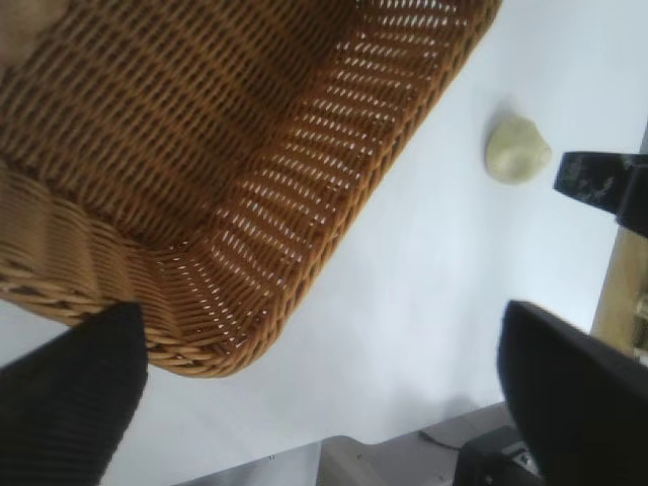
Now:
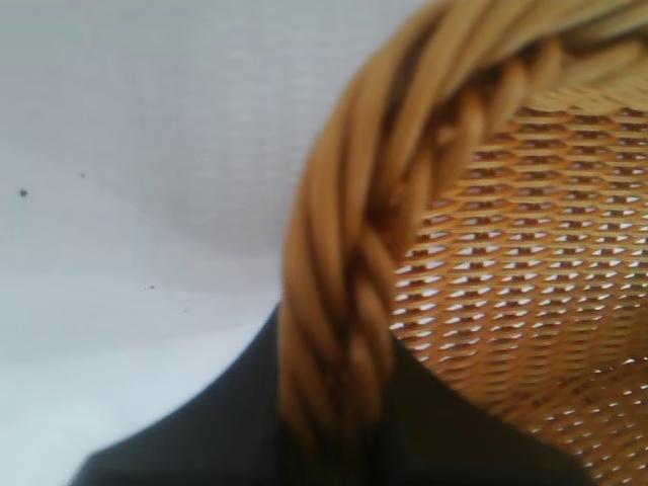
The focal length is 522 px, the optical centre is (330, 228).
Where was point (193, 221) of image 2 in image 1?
out of view
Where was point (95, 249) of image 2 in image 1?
out of view
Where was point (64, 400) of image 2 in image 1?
out of view
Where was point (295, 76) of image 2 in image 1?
out of view
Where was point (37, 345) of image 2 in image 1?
out of view
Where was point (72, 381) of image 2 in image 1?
out of view
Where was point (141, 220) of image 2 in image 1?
out of view
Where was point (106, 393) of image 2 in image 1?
out of view
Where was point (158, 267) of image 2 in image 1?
out of view
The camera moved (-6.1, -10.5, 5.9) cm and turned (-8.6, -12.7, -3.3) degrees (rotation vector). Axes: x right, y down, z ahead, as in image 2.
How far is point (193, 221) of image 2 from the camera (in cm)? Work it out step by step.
Match in image 1: out of view, so can't triangulate
Depth by eye ≈ 20.6 cm
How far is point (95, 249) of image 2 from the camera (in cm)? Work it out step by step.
Match in image 1: out of view, so can't triangulate
Depth by eye ≈ 19.5 cm
